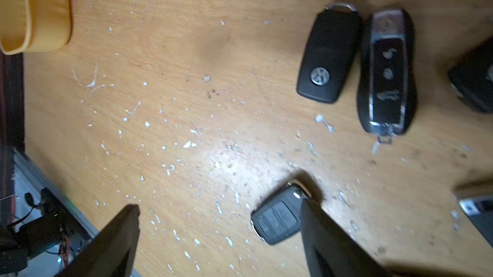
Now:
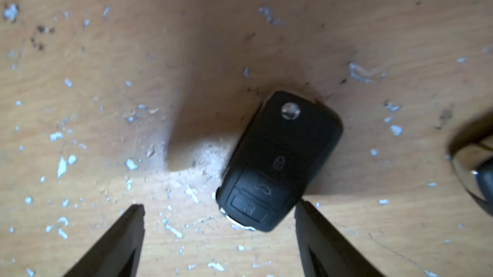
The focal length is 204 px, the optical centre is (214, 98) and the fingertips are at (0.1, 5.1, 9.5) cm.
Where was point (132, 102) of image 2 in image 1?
[233, 141]
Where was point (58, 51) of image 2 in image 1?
[215, 102]
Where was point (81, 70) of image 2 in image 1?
[220, 115]
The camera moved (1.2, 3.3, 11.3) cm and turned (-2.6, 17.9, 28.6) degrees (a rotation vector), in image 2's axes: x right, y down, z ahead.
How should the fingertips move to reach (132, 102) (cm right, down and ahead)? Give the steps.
Match in image 1: (233, 141)
Lens distortion: small
Corrected for the turn = (233, 141) rotated by (2.6, -17.9, -28.6) degrees = (187, 133)
Disparity in x = 187 − 132 = 55 px
Pixels from centre = 187 − 214 = -27 px
Depth = (focal length × move right − pixels from centre × move ahead) / disparity = (204 × 1.2 − (-27) × 11.3) / 55 = (244.8 − (-305.1)) / 55 = 549.9 / 55 = 10.0 cm
Right of the camera = (x − centre x) × depth / focal length = (132 − 214) × 10.0 / 204 = -4.0 cm
Down from the camera = (y − centre y) × depth / focal length = (102 − 98) × 10.0 / 204 = 0.2 cm
Offset = (right, down, depth) − fingertips = (-4.0, 0.2, 10.0) − (0.1, 5.1, 9.5) = (-4.1, -4.9, 0.5) cm
Would closing now pinch that exact spot? no
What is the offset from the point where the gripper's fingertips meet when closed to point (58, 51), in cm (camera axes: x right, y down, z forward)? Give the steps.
Match in image 1: (215, 102)
Lens distortion: small
Corrected for the turn = (215, 102) rotated by (2.6, -17.9, -28.6) degrees = (152, 108)
Disparity in x = 152 − 58 = 94 px
Pixels from centre = 152 − 214 = -62 px
Depth = (focal length × move right − pixels from centre × move ahead) / disparity = (204 × 1.2 − (-62) × 11.3) / 94 = (244.8 − (-700.6)) / 94 = 945.4 / 94 = 10.1 cm
Right of the camera ≈ -7.8 cm
Down from the camera ≈ -2.1 cm
Offset = (right, down, depth) − fingertips = (-7.8, -2.1, 10.1) − (0.1, 5.1, 9.5) = (-7.9, -7.2, 0.6) cm
Would closing now pinch that exact spot? no
